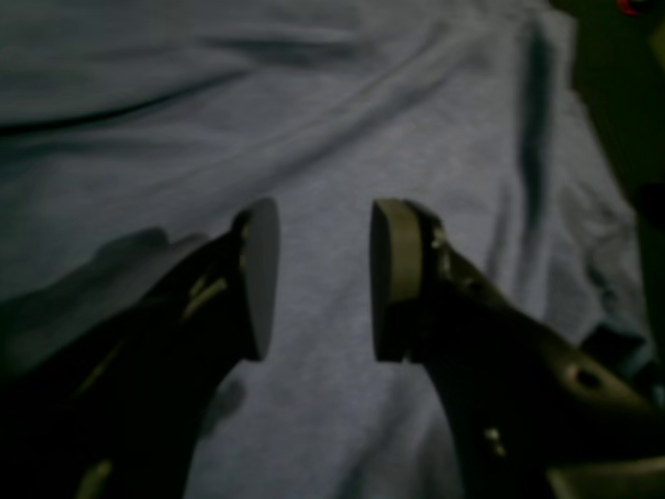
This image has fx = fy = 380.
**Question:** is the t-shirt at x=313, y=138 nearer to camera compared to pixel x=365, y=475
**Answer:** nope

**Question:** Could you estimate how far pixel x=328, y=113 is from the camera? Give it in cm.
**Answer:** Approximately 26.3 cm.

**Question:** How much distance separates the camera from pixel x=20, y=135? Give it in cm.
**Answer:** Its depth is about 17.4 cm.

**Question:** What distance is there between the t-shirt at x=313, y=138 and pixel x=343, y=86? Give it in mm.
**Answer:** Around 59 mm.

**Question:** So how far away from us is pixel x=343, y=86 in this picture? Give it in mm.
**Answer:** Around 278 mm.

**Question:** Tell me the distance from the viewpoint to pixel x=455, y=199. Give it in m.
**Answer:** Estimated at 0.290 m.

